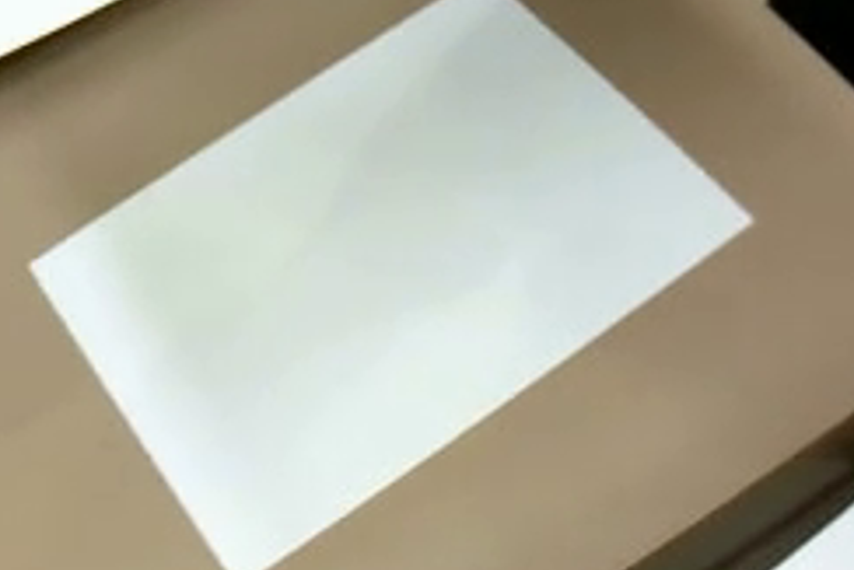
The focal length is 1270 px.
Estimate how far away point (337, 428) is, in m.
0.571
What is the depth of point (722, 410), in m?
0.539
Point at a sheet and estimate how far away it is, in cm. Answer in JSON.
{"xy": [334, 288], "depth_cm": 60.5}
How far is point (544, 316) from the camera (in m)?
0.577
